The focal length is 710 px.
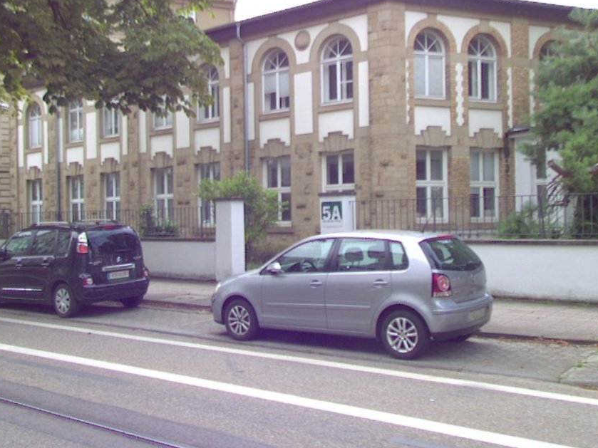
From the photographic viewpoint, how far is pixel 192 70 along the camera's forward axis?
14019 millimetres

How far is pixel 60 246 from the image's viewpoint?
1233 cm

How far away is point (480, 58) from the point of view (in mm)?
22487

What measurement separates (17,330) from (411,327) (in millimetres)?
6027

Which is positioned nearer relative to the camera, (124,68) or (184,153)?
(124,68)

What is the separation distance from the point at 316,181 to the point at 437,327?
47.7 feet

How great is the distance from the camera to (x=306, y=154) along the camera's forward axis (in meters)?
22.5

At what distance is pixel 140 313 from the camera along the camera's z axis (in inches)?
489

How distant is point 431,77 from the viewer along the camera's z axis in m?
21.8

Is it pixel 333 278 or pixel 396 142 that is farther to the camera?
pixel 396 142

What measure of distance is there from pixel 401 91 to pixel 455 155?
8.70 ft

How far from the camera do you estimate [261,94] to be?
78.2 feet

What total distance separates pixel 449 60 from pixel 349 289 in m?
14.8

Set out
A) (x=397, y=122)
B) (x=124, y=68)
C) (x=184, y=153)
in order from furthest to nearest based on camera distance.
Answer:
(x=184, y=153) > (x=397, y=122) > (x=124, y=68)

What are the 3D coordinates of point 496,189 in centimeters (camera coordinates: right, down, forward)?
(611, -105, 2276)

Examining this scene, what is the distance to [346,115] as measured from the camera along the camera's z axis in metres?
21.7

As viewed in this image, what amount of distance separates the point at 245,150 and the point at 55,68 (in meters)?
10.2

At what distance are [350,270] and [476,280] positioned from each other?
1.46 m

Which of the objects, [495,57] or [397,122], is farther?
[495,57]

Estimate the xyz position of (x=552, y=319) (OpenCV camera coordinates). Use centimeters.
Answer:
(356, 131, 1041)

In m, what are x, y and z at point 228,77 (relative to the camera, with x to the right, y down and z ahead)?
(-2.45, -4.94, 24.45)

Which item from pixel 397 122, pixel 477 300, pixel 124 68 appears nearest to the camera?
pixel 477 300

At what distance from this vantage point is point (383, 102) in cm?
2073
